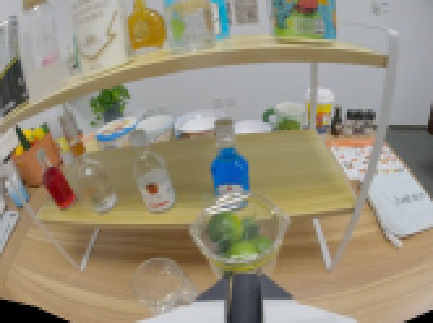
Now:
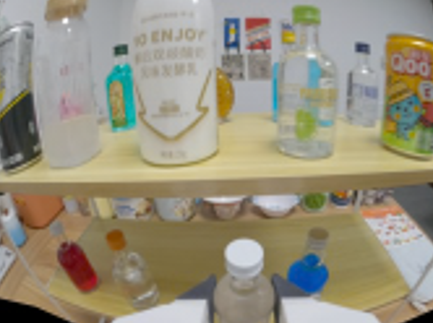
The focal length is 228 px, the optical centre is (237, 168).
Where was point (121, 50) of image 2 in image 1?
hidden
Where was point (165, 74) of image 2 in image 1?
[86, 21]
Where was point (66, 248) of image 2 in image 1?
[48, 170]
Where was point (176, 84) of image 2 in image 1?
[93, 25]
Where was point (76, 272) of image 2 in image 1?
[57, 192]
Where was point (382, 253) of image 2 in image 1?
[330, 165]
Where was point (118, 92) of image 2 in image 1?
hidden
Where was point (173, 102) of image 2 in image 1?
[91, 35]
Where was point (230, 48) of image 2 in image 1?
out of view
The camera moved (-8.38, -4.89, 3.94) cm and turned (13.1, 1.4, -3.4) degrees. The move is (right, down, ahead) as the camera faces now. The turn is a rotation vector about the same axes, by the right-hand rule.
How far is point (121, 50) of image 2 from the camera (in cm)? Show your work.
Same point in image 1: hidden, so can't triangulate
Estimated depth: about 20.8 cm
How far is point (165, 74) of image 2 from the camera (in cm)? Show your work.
Same point in image 1: (86, 21)
Lens distortion: too large to triangulate
Estimated depth: about 10.8 cm
